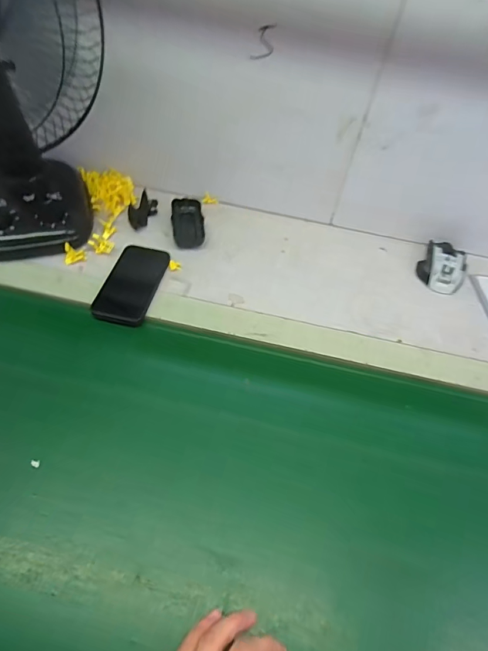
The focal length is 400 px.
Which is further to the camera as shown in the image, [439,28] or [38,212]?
[38,212]

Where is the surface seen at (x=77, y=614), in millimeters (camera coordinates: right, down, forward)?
(-152, 264, 362)

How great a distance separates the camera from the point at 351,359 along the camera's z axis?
54.5 centimetres

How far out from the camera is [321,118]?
0.579 meters

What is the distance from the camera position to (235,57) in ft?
1.722

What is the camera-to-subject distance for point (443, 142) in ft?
1.864

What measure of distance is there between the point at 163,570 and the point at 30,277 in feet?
1.440

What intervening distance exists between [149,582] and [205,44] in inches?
24.38

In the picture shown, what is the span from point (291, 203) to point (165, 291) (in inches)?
11.31

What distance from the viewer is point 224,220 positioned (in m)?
0.691

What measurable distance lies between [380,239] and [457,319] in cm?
19.0

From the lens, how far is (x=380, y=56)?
50.6 cm

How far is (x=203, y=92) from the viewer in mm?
560

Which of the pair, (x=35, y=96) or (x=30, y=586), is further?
(x=35, y=96)

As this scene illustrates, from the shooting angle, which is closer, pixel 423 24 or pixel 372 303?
pixel 423 24

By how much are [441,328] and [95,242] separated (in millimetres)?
543

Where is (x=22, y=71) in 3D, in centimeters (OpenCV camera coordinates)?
(-29.6, -34.0, 53.1)

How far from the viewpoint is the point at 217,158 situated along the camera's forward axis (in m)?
0.650

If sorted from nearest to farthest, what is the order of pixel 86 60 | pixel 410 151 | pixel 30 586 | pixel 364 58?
pixel 30 586 → pixel 86 60 → pixel 364 58 → pixel 410 151

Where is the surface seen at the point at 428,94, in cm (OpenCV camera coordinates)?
(24.5, -30.8, 52.8)

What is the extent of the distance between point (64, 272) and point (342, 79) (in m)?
0.474

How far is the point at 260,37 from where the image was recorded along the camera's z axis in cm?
50.7

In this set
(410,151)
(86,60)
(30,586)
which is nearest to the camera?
(30,586)
